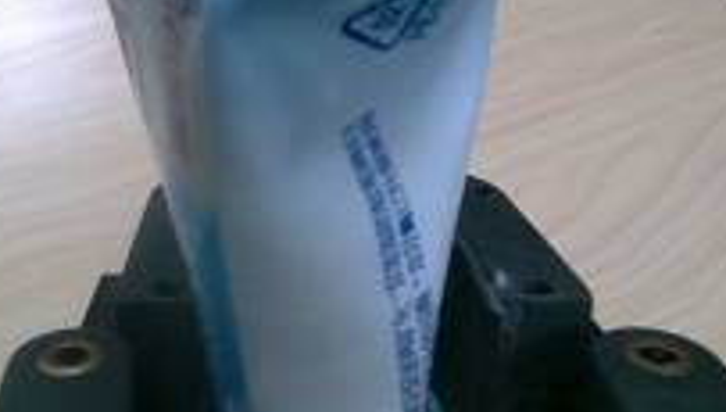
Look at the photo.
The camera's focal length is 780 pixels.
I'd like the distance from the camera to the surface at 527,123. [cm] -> 34.8
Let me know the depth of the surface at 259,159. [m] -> 0.062
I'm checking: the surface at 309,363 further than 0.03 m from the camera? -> yes
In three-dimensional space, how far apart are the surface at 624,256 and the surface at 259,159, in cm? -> 27.3
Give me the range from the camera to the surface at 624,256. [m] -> 0.313
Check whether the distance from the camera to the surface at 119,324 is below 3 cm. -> no
